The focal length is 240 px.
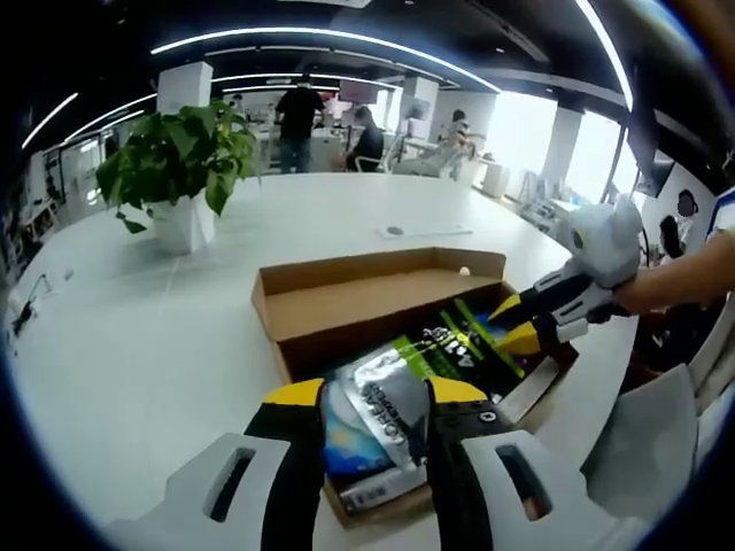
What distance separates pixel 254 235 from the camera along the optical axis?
0.478m

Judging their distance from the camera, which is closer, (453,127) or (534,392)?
(534,392)

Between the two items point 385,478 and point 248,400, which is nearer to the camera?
point 385,478

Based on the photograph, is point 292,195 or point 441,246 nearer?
point 441,246

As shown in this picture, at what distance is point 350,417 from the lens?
18.6 centimetres

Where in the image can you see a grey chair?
(655,447)

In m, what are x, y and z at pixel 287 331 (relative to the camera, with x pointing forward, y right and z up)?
(0.196, -0.076, -0.050)

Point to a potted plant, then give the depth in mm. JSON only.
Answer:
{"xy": [184, 155], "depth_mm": 227}

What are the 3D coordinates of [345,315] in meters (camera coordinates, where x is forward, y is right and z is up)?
(0.230, -0.030, -0.040)

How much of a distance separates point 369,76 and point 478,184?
13.658 ft

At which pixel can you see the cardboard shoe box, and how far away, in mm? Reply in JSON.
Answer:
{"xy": [302, 347], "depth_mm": 193}

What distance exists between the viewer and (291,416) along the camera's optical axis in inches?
2.73

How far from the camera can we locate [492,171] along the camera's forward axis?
4.241m

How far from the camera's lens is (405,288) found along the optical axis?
0.321m

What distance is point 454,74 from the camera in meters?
3.966

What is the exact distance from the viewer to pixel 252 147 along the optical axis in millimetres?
409

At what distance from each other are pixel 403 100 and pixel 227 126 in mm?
3599

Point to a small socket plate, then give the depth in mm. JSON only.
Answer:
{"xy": [395, 231], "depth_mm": 583}

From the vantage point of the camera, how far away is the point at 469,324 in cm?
25.1

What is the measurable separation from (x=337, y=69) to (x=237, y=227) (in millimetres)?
6548

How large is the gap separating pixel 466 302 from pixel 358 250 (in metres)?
0.261
